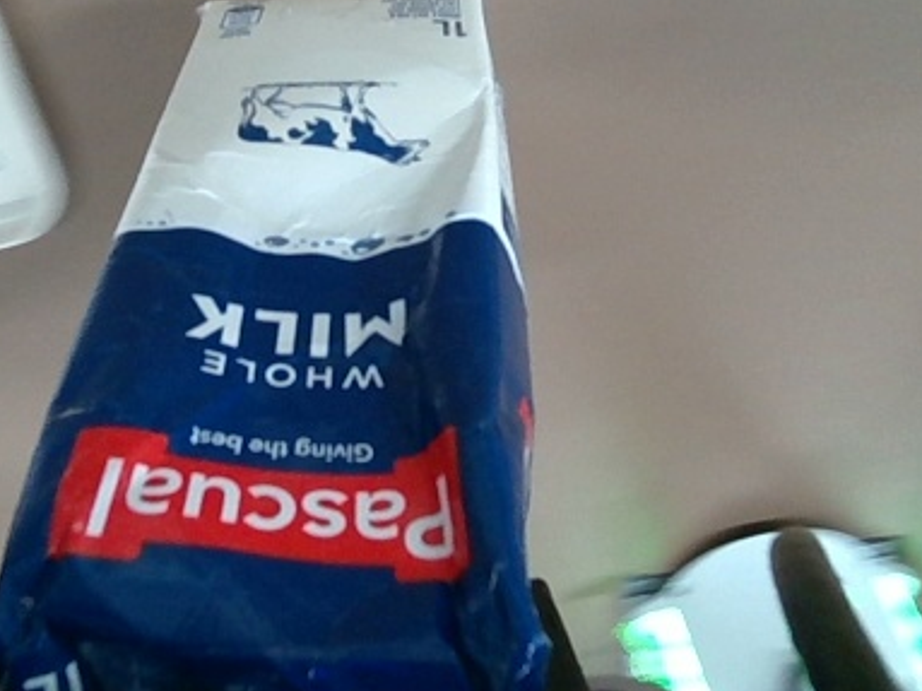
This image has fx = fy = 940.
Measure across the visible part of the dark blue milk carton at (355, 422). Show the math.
Real span ≈ 7.0 cm
Endpoints: (40, 444), (530, 411)
Span in pixels = √((530 − 40)² + (444 − 411)²) = 491 px
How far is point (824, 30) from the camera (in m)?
0.43
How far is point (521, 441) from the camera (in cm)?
13.2
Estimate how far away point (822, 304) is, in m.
0.52
